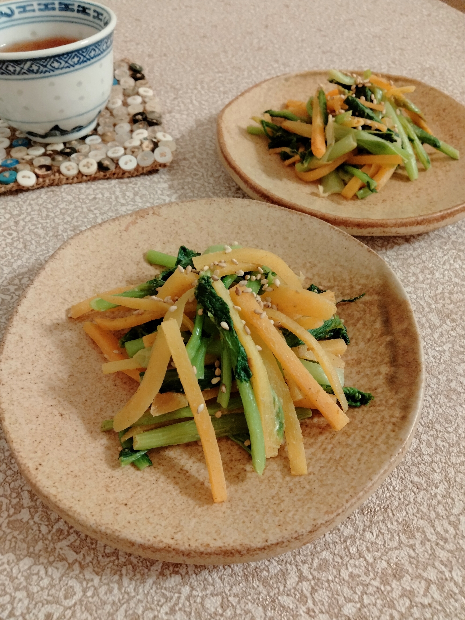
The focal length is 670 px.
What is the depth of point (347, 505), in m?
0.204
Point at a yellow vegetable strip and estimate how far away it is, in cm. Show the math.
Position in the image: (198, 408)
Endpoints: (170, 319), (224, 500)
Apparent span = sqrt((224 - 170)^2 + (500 - 319)^2) = 189 px
True span: about 6.2 cm
Depth = focal length * true span / apparent span = 670 * 6.2 / 189 = 22.0 cm
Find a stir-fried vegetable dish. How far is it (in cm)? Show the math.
Position in the image: (223, 357)
Endpoints: (69, 315), (371, 397)
Apparent span = sqrt((371 - 69)^2 + (397 - 315)^2) = 313 px
True span: about 11.1 cm
Depth = focal length * true span / apparent span = 670 * 11.1 / 313 = 23.8 cm
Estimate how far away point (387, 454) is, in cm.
21.5
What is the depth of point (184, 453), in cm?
22.8
